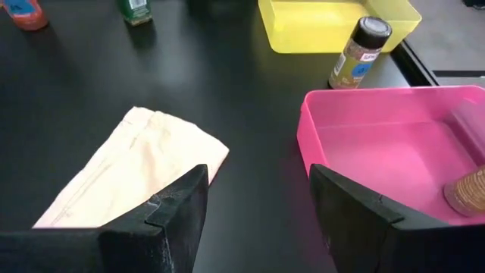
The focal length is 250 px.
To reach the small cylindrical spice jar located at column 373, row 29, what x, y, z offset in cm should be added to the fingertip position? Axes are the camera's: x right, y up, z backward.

(15.6, 15.0, -19.9)

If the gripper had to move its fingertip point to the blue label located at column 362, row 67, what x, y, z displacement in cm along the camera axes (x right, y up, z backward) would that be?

(15.9, 11.1, -23.3)

